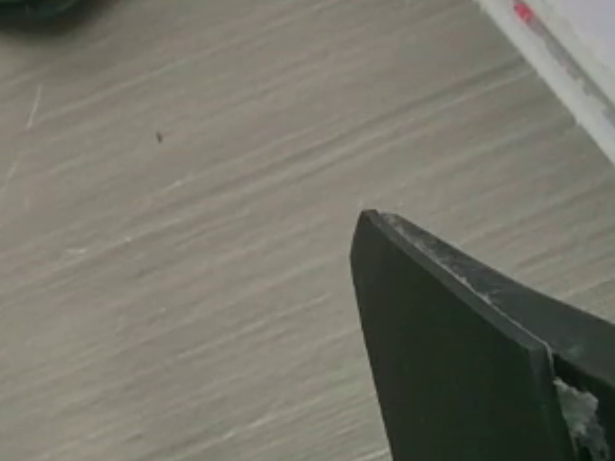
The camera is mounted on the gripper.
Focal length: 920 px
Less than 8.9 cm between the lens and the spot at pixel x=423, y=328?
No.
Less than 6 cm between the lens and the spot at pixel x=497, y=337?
No.
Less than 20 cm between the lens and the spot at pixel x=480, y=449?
Yes.
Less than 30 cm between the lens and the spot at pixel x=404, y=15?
No.
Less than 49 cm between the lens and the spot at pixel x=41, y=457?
Yes.
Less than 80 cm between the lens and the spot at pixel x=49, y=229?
Yes.
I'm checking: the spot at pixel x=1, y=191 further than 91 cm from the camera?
No.
